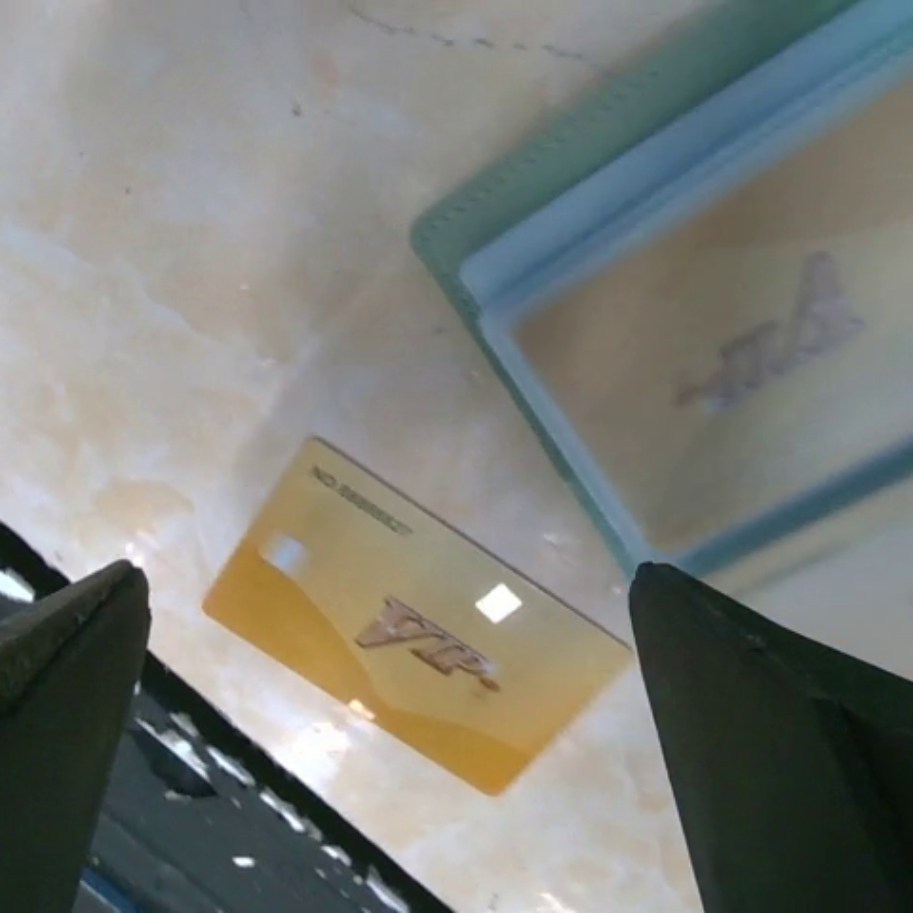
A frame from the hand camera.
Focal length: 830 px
Gripper aimed at the gold credit card near <356, 588>, within 1.8 centimeters?
No.
